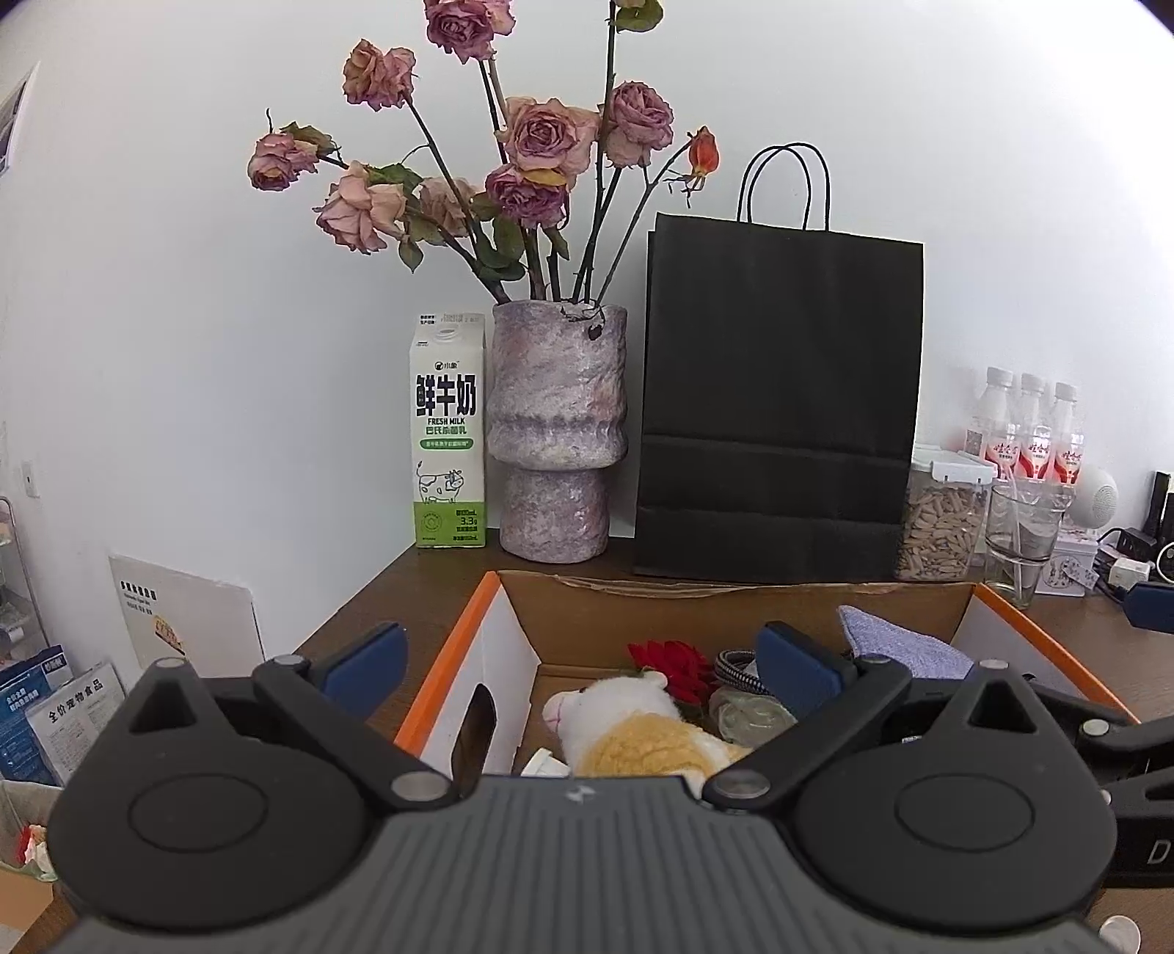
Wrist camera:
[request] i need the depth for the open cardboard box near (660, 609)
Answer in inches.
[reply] 13in.
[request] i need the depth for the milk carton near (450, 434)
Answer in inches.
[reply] 21in.
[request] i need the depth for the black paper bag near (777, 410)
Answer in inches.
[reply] 18in.
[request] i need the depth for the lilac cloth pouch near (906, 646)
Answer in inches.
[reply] 10in.
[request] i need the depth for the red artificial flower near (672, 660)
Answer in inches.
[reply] 11in.
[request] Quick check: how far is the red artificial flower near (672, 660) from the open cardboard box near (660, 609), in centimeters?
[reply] 5cm.
